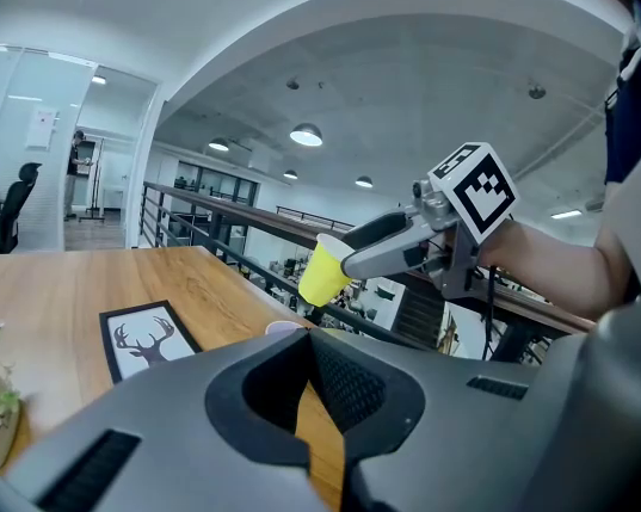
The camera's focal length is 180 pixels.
> In this picture, how far from the camera is the spot at pixel <349, 166>?
~5.46 m
> Can you tell how far the yellow cup located at <321, 272> is from the camera?
~0.21 m
> how far away is the spot at pixel <266, 273> from the camera in this shot
~0.71 m
> Figure out the depth difference between the spot at pixel <363, 82> and the closer spot at pixel <266, 220>
~1.59 m
> Which is the more faraway one, the spot at pixel <407, 328> or the spot at pixel <399, 87>?
The spot at pixel <407, 328>
> depth from camera for the spot at pixel <304, 226>
~0.60 m
> How distant is the spot at pixel <399, 87> from the yellow cup located at <321, 272>?
~3.63 m
